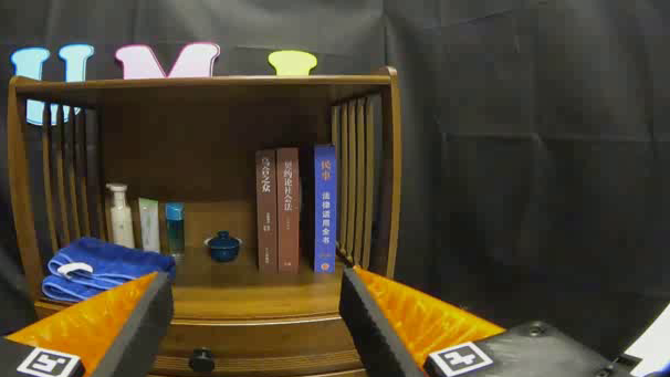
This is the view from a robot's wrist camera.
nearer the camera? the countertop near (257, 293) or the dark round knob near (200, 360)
dark round knob

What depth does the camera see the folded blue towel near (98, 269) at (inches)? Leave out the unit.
18.5

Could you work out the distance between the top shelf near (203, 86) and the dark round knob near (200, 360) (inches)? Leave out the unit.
17.5

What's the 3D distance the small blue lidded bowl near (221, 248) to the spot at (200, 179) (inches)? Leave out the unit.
7.7

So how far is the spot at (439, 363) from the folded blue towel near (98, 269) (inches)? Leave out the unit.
22.0

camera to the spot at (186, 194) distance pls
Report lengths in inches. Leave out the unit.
30.0

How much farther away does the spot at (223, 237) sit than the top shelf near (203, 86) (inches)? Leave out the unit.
10.2

